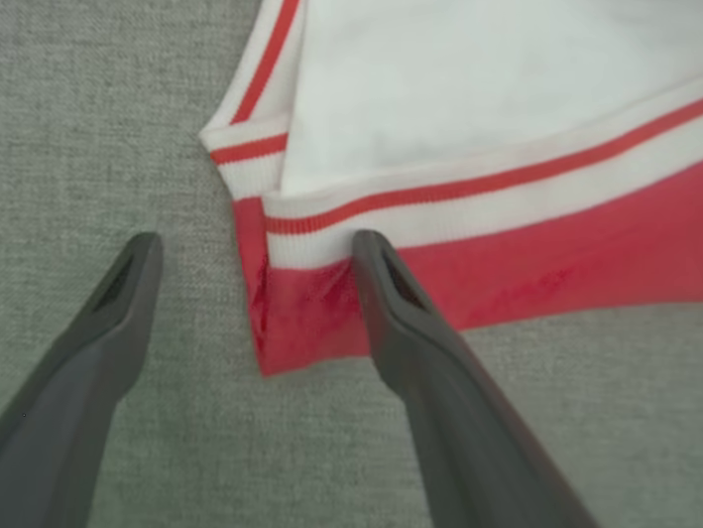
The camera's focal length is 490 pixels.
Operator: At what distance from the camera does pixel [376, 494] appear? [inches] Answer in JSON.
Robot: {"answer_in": 4.8}
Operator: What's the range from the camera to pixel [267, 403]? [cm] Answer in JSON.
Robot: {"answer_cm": 11.3}
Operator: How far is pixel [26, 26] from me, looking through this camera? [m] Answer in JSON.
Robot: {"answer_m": 0.094}
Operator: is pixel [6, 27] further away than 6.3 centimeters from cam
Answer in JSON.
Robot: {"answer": true}
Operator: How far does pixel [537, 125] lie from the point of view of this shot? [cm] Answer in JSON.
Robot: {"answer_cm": 12.2}
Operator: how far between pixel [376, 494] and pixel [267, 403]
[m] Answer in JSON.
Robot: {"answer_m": 0.034}
